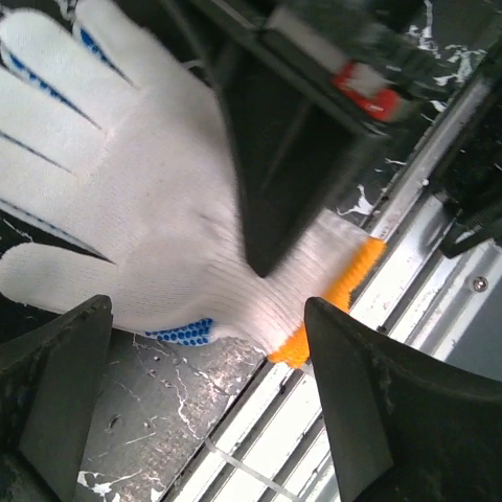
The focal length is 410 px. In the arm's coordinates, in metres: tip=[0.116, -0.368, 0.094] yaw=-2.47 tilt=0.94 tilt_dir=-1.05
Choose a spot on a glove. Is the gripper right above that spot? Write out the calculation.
Glove: pixel (95, 141)
Where the gripper would land: (190, 300)
Error right in the image ≈ -0.047 m
Error up in the image ≈ 0.082 m
Image right, in the arm's axes = (cos(yaw), sin(yaw)) = (cos(-2.47), sin(-2.47)) = (-0.783, -0.622)
Image up, in the arm's axes = (-sin(yaw), cos(yaw)) = (0.622, -0.783)
Move = error right * image right + error up * image up = -0.047 * (-0.783, -0.622) + 0.082 * (0.622, -0.783) = (0.088, -0.035) m
Target = tip + move = (0.116, -0.368) + (0.088, -0.035) = (0.204, -0.403) m
Length of the move = sqrt(0.088^2 + (-0.035)^2) = 0.095 m
Lined up (within 0.02 m)? 0.095 >= 0.02, so no
